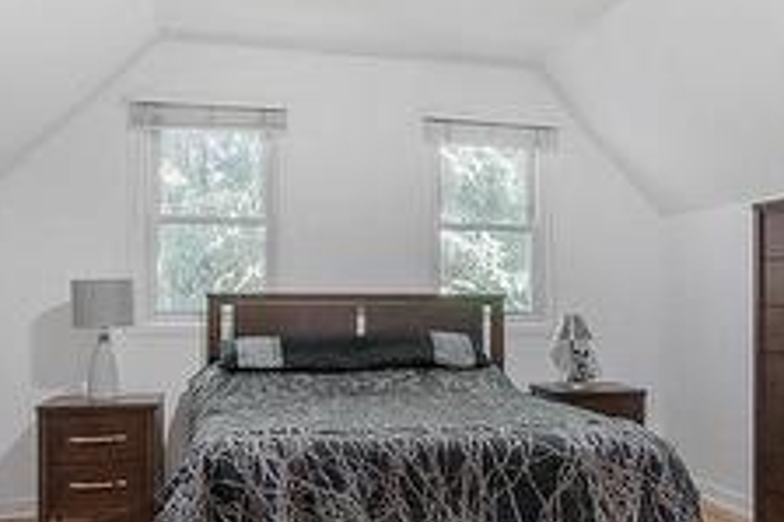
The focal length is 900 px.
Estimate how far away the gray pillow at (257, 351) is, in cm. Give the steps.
Edge pixels: (230, 353), (284, 353)
Actual size ~ 23.7 cm
Apparent size = 284 - 230 = 54 px
Depth = focal length * actual size / apparent size = 900 * 23.7 / 54 = 395.0 cm
